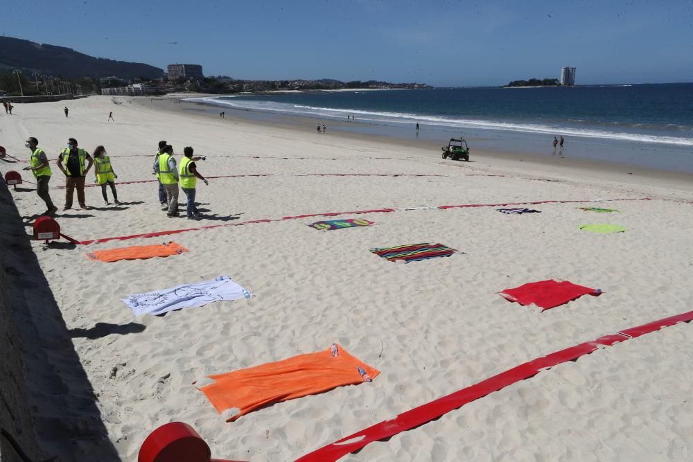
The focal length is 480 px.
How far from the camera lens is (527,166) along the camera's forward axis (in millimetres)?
23125

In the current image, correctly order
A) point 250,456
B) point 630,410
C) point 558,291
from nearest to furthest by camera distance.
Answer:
point 250,456, point 630,410, point 558,291

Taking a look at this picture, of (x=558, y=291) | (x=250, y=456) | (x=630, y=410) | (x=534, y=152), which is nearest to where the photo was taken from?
(x=250, y=456)

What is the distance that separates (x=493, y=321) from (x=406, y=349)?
4.35ft

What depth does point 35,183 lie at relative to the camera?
12.9 m

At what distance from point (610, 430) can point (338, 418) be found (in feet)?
7.26

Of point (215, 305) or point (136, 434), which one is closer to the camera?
point (136, 434)

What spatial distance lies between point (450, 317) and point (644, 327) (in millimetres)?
2248

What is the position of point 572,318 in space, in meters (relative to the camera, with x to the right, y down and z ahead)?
(2.75, 1.06, 5.90)

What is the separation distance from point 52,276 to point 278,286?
3.09 meters

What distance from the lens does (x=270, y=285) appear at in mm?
6598

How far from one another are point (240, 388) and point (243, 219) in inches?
241

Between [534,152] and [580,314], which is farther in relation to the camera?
[534,152]

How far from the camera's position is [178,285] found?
6.47m

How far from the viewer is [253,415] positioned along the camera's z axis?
3971 mm

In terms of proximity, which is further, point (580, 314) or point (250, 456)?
point (580, 314)

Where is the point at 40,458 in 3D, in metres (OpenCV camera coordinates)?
(-1.91, 1.42, 3.02)

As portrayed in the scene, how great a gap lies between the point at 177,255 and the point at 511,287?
5117 mm

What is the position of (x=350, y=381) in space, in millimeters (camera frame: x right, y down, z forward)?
(35, 1378, 4438)

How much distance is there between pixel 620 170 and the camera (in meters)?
22.4

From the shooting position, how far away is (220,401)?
4074 millimetres

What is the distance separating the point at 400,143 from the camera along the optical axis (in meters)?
32.8

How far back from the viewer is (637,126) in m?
45.6
